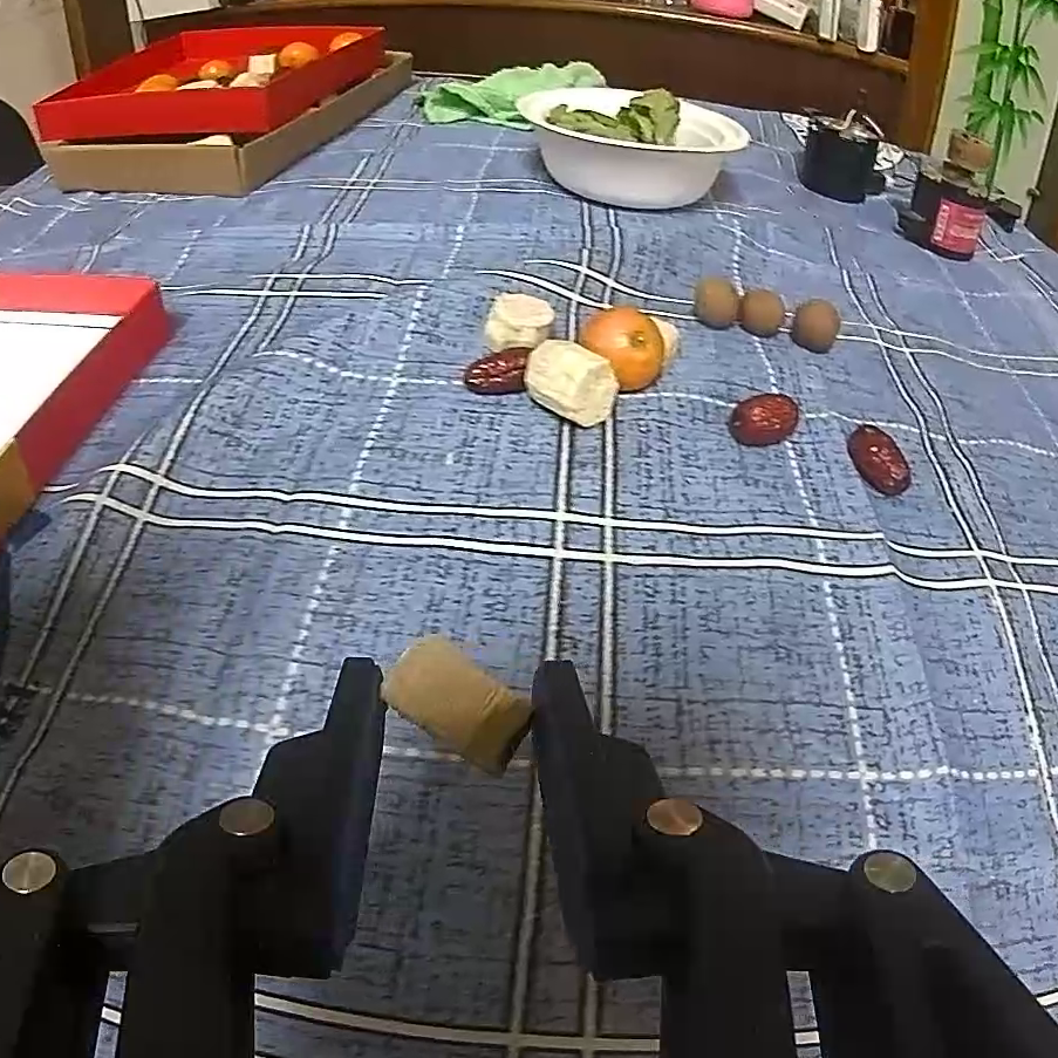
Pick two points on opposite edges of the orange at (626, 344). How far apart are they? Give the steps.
True size: about 3.4 cm
Edge pixels: (599, 313), (657, 378)
Size in pixels = sqrt((657 - 599)^2 + (378 - 313)^2) = 87 px
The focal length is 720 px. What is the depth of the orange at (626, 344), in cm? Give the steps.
Depth = focal length * true size / size in pixels = 720 * 3.4 / 87 = 28.1 cm
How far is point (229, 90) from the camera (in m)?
0.43
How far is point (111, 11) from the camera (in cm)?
110.4
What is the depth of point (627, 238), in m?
0.35
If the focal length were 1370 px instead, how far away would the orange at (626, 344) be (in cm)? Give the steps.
Depth = focal length * true size / size in pixels = 1370 * 3.4 / 87 = 53.5 cm
